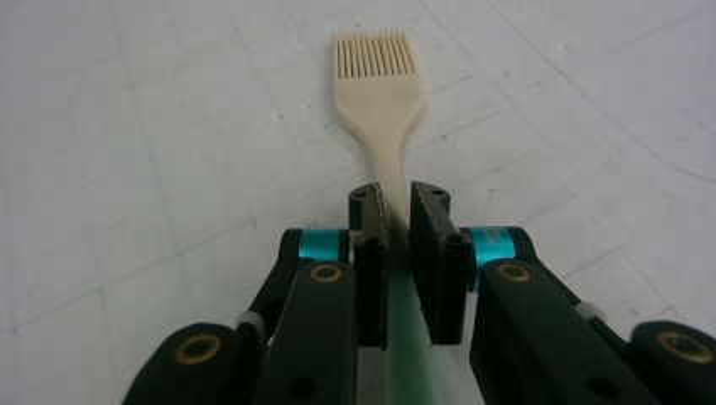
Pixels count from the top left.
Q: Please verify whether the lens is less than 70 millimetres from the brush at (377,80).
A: no
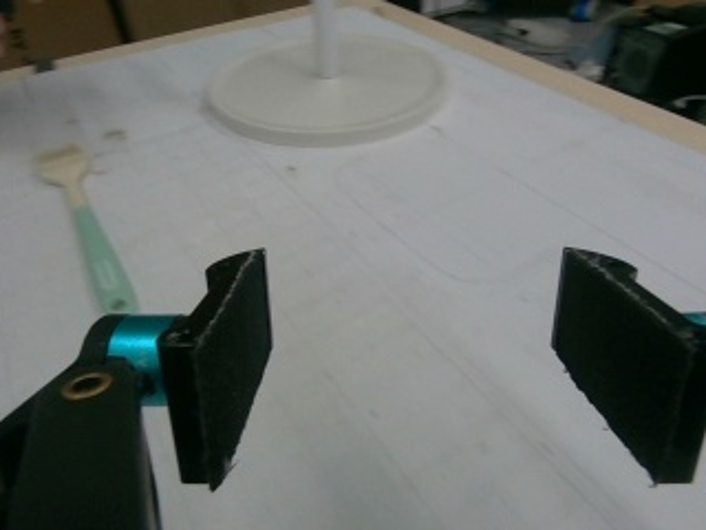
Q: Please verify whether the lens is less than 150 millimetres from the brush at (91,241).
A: no
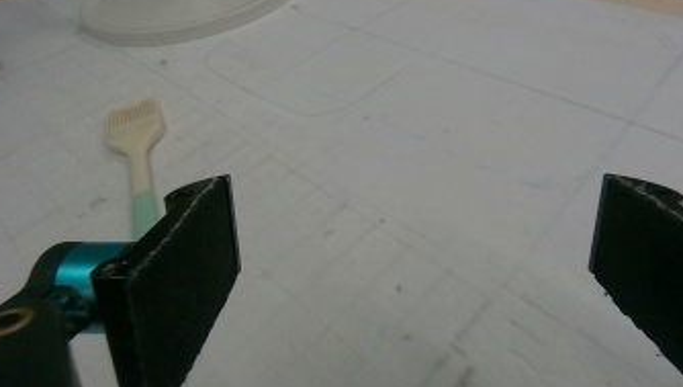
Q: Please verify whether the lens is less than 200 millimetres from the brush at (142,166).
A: no
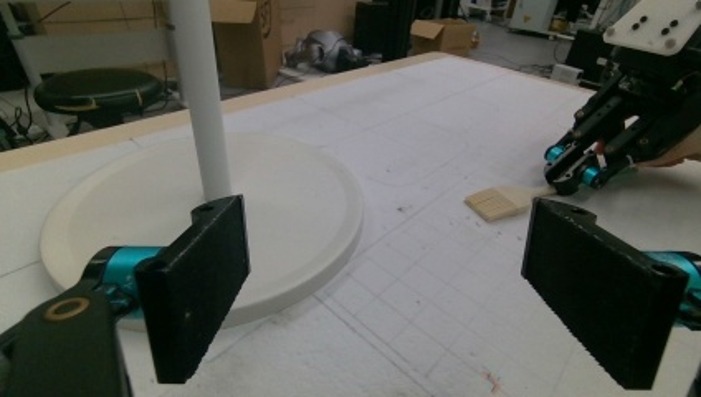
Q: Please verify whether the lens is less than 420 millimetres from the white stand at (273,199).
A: yes
